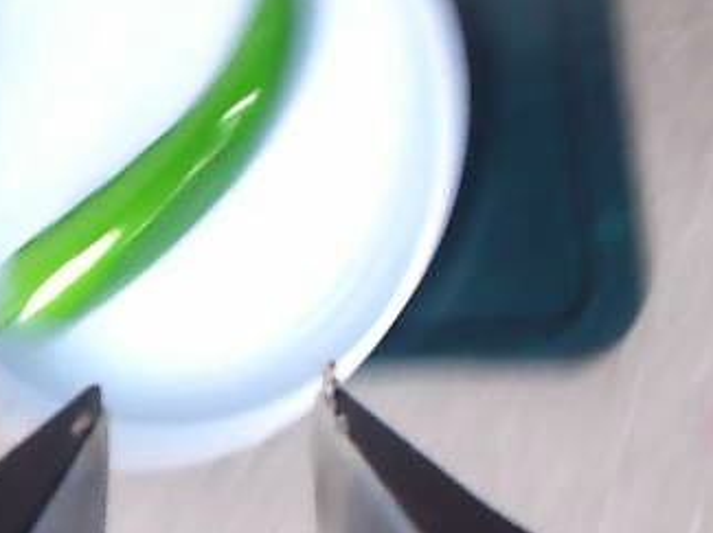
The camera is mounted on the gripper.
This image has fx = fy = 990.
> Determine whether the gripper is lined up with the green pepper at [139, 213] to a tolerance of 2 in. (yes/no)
yes
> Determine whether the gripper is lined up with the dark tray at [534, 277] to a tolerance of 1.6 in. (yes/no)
no
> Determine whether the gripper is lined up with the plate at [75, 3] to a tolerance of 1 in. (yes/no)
no
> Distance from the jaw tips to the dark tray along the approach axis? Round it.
~6 in
